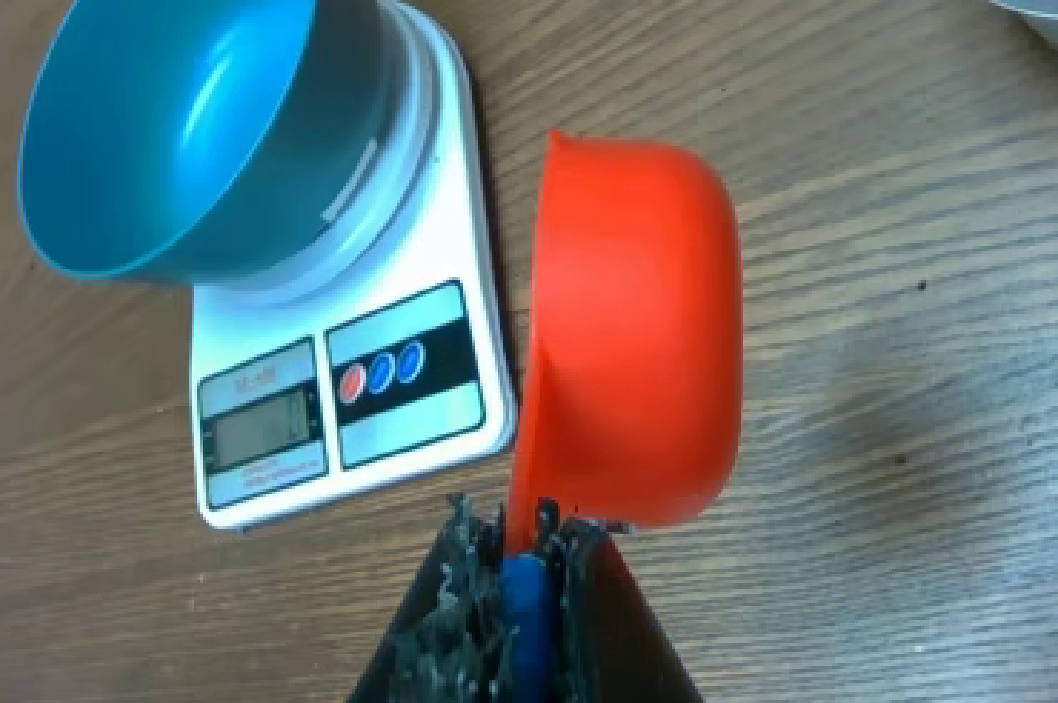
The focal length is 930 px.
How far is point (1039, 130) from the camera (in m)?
0.27
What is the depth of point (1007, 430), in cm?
25.1
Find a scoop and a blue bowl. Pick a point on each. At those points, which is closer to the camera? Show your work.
Scoop: pixel (633, 381), depth ~ 10.3 cm
Blue bowl: pixel (207, 92), depth ~ 42.2 cm
Comparison: 10.3 < 42.2
Closer to the camera: scoop
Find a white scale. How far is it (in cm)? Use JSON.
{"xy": [353, 395], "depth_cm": 35.5}
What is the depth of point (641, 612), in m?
0.07
